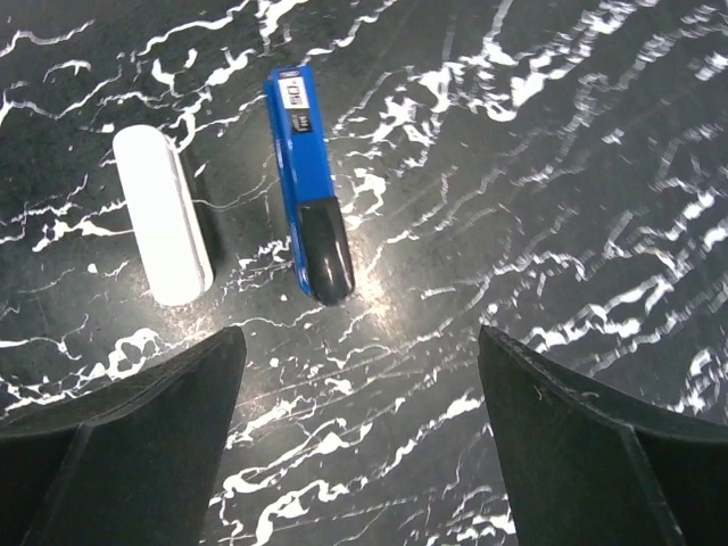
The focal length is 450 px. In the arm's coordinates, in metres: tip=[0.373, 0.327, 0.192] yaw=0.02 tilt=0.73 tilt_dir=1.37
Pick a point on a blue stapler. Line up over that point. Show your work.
Blue stapler: pixel (322, 258)
Where the gripper would land: (324, 281)
Offset right in the picture ~ -0.001 m
Offset up in the picture ~ 0.013 m
Picture right, in the arm's axes = (cos(yaw), sin(yaw)) = (cos(0.02), sin(0.02)) = (1.000, 0.020)
Picture up, in the arm's axes = (-sin(yaw), cos(yaw)) = (-0.020, 1.000)
Move = offset right * picture right + offset up * picture up = -0.001 * (1.000, 0.020) + 0.013 * (-0.020, 1.000) = (-0.001, 0.013) m
New position = tip + move = (0.373, 0.327) + (-0.001, 0.013) = (0.372, 0.340) m
Distance to move = sqrt((-0.001)**2 + 0.013**2) = 0.013 m
Lined up before moving (within 0.02 m)? 0.013 < 0.02, so yes
